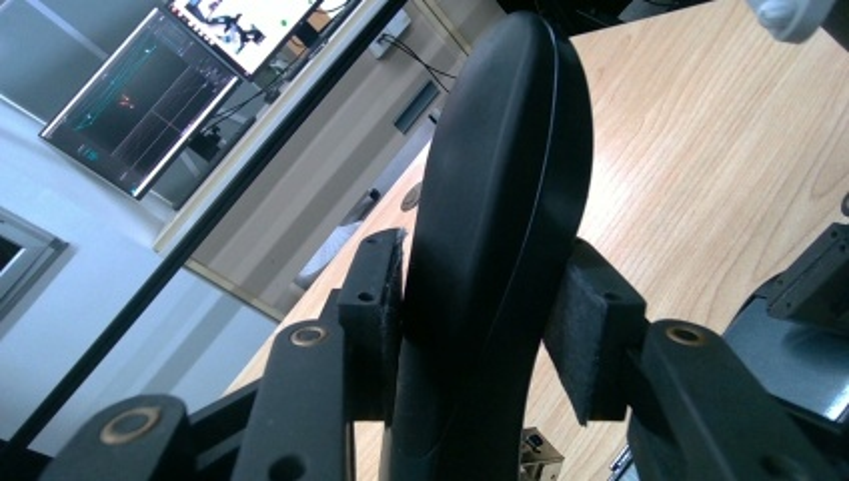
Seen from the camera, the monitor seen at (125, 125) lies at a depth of 1.6 m.
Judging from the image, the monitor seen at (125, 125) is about 0.6 m long.
